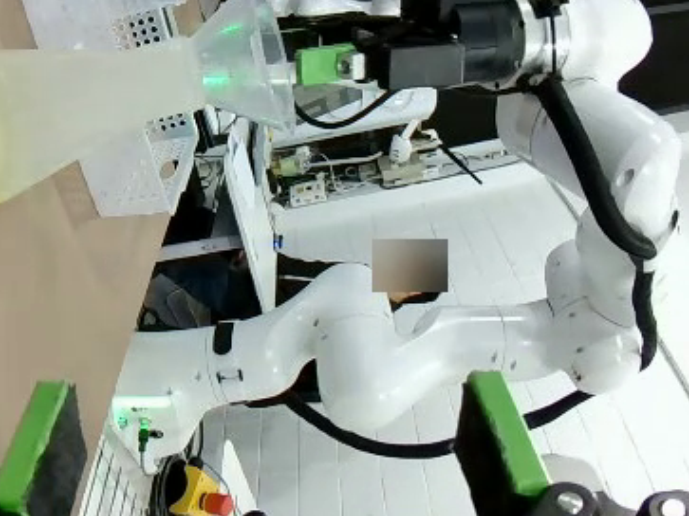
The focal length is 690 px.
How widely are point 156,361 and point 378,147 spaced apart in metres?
4.322

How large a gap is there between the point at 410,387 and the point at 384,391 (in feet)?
0.126

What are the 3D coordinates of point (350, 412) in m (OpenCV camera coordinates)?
(0.009, 0.189, 0.830)

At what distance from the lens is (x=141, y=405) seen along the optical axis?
86.8 cm

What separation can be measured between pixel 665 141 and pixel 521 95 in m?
0.128

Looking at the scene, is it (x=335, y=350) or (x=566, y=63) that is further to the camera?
(x=335, y=350)

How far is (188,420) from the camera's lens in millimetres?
913

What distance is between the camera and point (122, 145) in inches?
23.12

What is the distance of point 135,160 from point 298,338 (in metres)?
0.382

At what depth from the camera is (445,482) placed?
3096 mm

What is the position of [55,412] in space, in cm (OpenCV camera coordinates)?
(-5.3, 3.0, 11.9)

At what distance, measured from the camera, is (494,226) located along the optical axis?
15.257 feet

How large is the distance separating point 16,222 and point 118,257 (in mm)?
205

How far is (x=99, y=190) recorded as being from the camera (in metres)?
0.614

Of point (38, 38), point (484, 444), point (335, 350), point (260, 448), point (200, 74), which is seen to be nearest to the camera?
point (484, 444)

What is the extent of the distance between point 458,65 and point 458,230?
432.4 centimetres

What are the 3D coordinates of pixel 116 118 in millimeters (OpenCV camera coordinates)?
(-136, -83, 389)

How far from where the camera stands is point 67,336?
51.6cm

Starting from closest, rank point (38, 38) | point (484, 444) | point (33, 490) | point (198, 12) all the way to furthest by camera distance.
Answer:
1. point (33, 490)
2. point (484, 444)
3. point (38, 38)
4. point (198, 12)

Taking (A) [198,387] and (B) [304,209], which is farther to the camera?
(B) [304,209]

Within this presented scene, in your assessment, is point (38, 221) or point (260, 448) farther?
point (260, 448)

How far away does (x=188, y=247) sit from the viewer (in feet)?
6.884

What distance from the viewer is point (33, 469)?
102 millimetres
